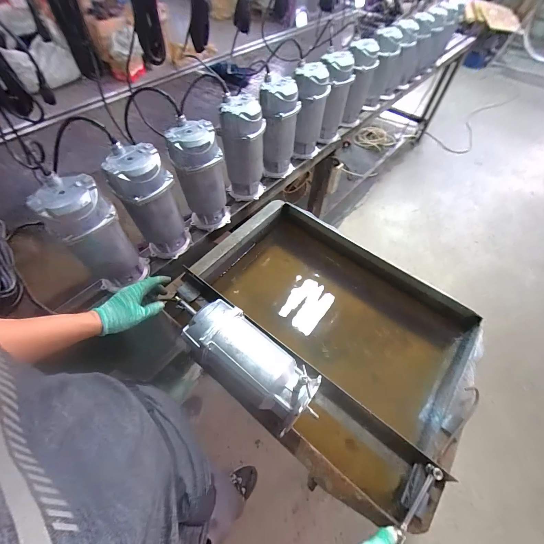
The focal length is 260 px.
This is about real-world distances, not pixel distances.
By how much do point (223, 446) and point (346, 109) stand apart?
1.62m

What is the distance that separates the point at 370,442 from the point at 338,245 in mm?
591

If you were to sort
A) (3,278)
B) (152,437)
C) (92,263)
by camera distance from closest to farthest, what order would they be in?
(152,437) < (92,263) < (3,278)

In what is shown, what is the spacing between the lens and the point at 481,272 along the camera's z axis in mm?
1891

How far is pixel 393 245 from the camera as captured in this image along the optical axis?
2.07 m

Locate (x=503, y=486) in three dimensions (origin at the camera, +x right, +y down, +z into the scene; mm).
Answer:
(1168, 1083, 1335)

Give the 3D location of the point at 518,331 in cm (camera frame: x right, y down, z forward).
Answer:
(157.4, 37.8, 168.9)

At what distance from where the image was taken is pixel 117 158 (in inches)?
23.96

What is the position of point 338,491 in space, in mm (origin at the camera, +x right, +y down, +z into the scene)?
(132, 437, 528)

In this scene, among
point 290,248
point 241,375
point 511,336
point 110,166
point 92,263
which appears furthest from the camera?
point 511,336

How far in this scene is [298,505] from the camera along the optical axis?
112.8 centimetres

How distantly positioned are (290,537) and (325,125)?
1.71 metres

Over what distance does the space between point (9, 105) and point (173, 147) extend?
431 millimetres

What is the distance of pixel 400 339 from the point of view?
2.865ft

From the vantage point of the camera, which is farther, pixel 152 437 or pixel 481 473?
pixel 481 473

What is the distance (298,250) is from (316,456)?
0.69 metres

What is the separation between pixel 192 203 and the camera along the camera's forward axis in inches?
32.01

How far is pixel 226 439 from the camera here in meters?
1.26

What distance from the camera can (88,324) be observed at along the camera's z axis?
50.1 cm

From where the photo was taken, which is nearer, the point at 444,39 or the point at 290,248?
the point at 290,248

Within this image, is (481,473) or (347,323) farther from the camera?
(481,473)

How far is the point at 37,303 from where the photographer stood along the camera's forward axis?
0.73 m

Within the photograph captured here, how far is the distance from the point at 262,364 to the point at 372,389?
39.5cm
